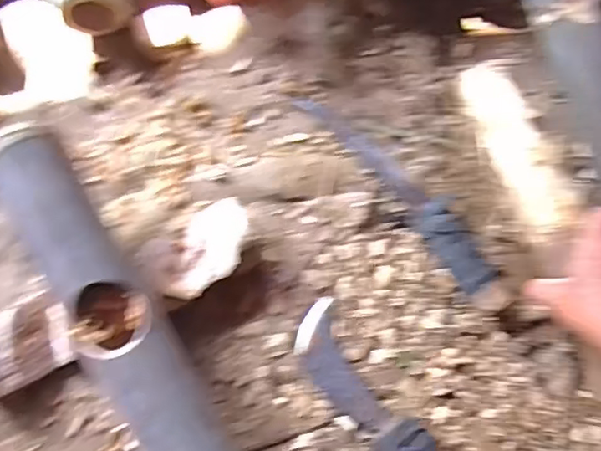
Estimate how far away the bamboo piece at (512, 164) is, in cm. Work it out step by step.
Edge pixels: (470, 66), (561, 231)
Physical size ≈ 18.5 cm
Size in pixels = √((561 - 470)² + (231 - 66)²) = 188 px
Focal length ≈ 600 px
Depth = focal length × physical size / size in pixels = 600 × 18.5 / 188 = 59.0 cm
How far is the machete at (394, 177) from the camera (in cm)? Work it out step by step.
Edge pixels: (306, 100), (483, 291)
Physical size ≈ 26.8 cm
Size in pixels = √((483 - 306)² + (291 - 100)²) = 260 px
Depth = focal length × physical size / size in pixels = 600 × 26.8 / 260 = 61.8 cm
